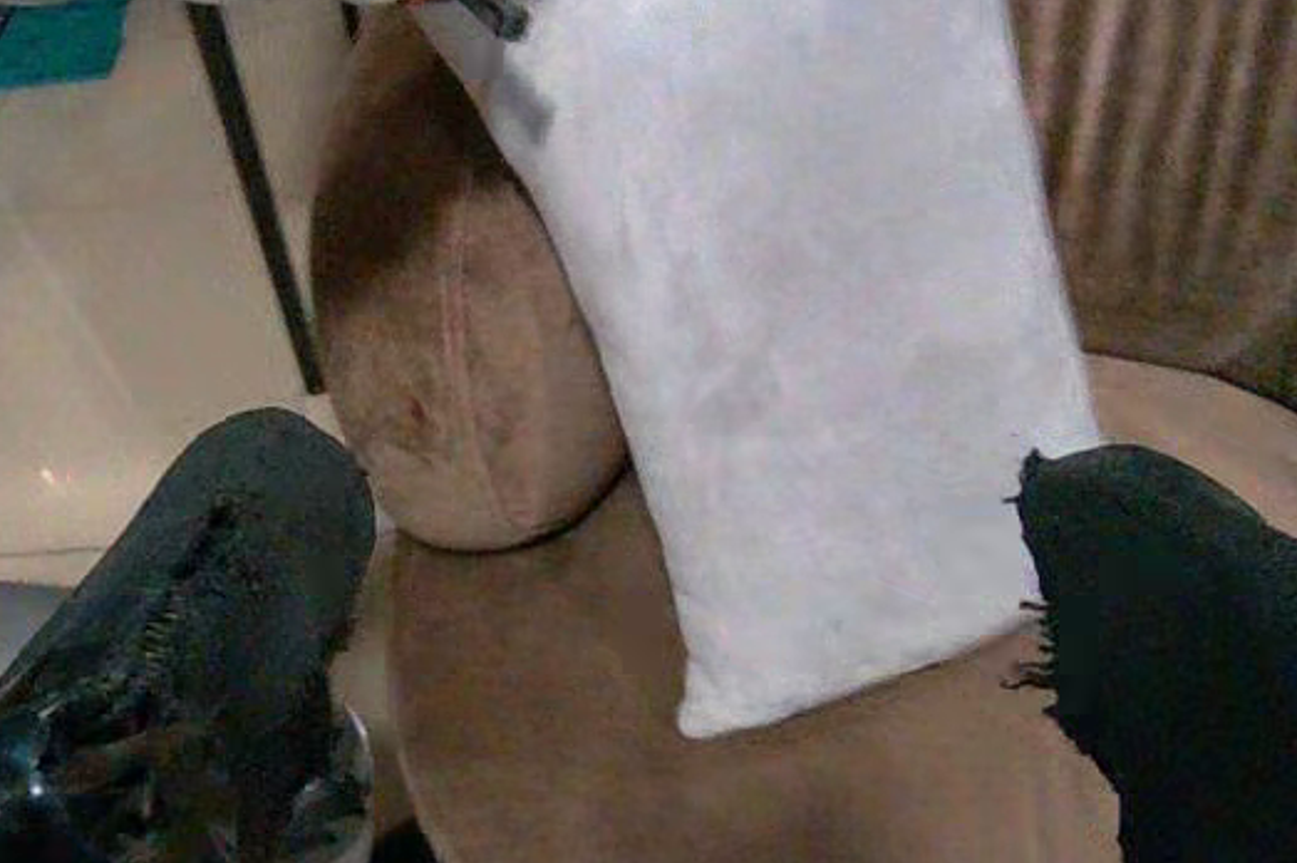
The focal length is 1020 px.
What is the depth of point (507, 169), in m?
0.48
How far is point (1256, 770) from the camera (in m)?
0.07
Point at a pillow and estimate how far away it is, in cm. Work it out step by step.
Pixel: (757, 112)
Edge pixels: (587, 311), (1032, 149)
Size in pixels = √((1032 − 587)² + (311 − 149)²) = 474 px
Real size ≈ 22.9 cm
Depth = focal length × real size / size in pixels = 1020 × 22.9 / 474 = 49.3 cm
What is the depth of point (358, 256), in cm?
47.5
